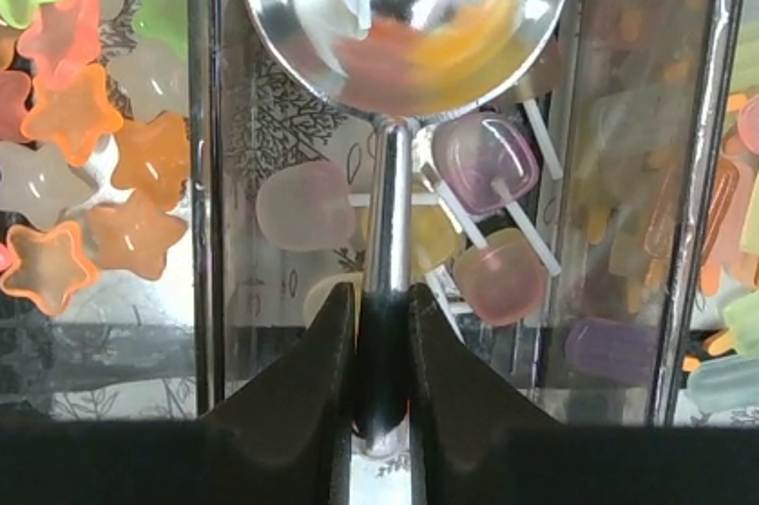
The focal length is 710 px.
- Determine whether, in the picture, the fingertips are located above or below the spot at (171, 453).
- above
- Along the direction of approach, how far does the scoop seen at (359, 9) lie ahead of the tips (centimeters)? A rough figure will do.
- about 2 centimeters
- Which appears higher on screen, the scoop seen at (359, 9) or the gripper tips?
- the scoop seen at (359, 9)
